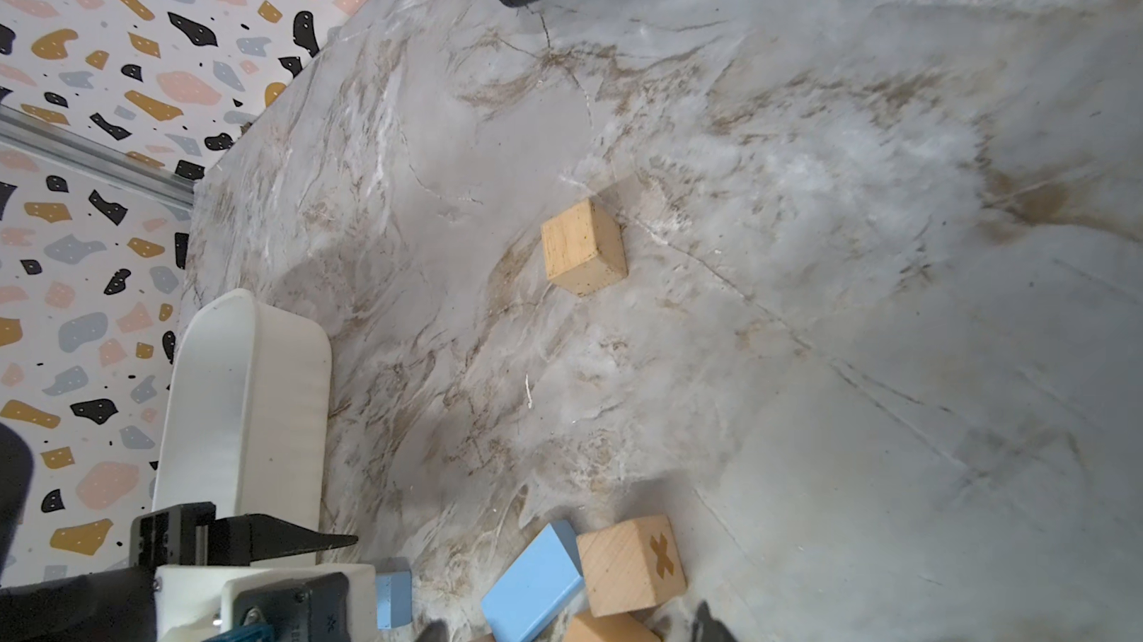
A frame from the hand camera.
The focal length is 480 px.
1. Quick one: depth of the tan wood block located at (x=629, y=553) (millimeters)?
approx. 183 mm
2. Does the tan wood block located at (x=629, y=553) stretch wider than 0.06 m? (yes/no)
no
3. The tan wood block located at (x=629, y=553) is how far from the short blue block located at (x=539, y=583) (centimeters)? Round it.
approx. 6 cm
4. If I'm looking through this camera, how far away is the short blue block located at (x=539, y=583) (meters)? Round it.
approx. 0.22 m
